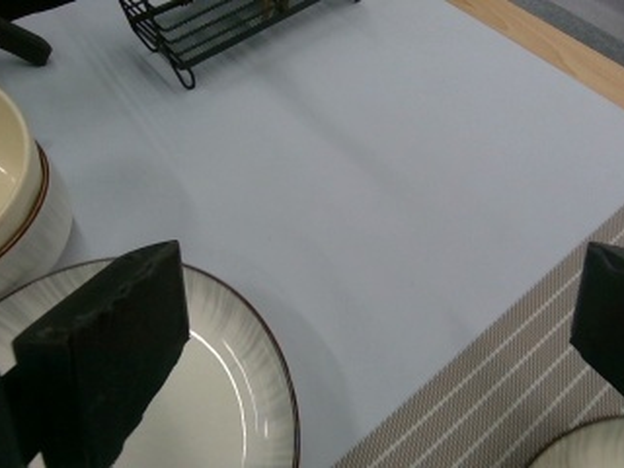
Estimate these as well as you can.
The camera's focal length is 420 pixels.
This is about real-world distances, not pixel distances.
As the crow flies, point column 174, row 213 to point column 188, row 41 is 18.2 centimetres.
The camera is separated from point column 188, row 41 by 38.2 centimetres.
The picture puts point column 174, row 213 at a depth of 29.2 centimetres.
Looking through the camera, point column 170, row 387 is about 22.2 centimetres away.
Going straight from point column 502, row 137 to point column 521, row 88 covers 6.2 centimetres.
